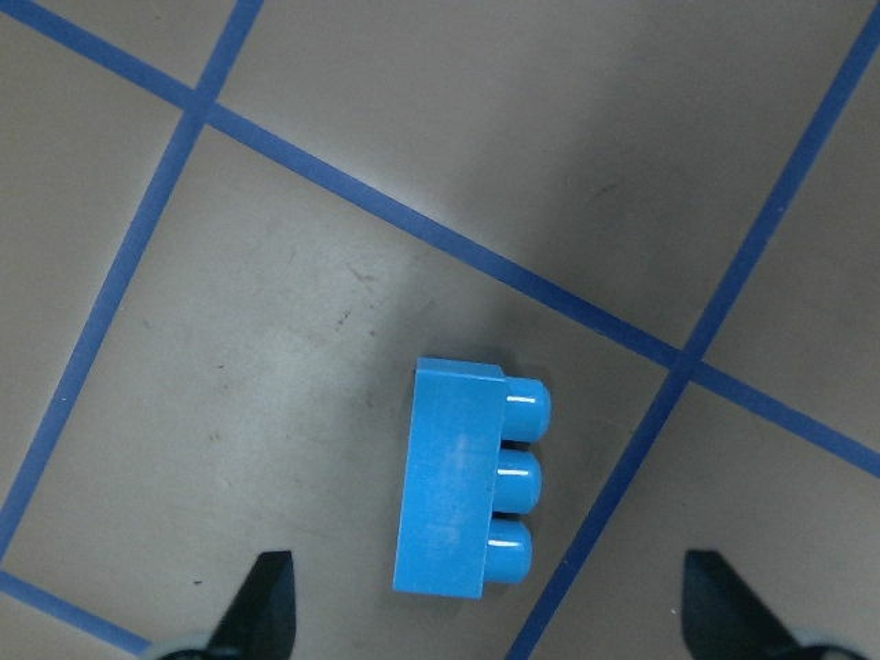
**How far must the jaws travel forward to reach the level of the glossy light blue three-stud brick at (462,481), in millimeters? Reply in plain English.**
The forward offset of the glossy light blue three-stud brick at (462,481) from the gripper's fingertips along the approach axis is 101 mm.

